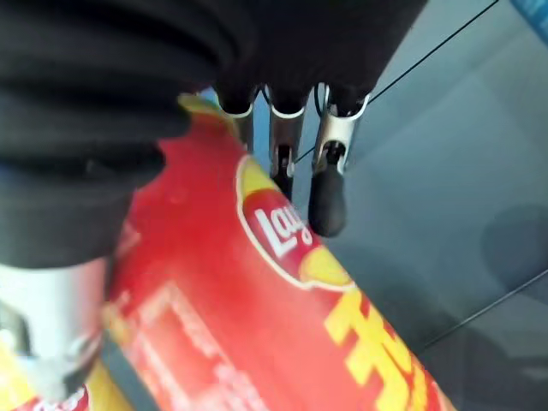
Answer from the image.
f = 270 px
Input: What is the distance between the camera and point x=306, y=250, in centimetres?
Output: ~9.1 centimetres.
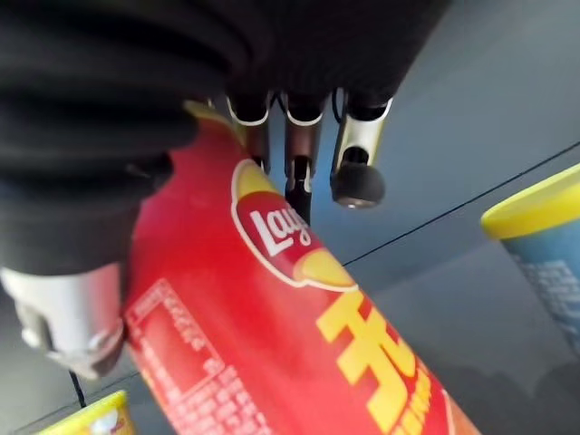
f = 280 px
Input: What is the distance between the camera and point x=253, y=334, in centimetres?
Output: ~6.8 centimetres.
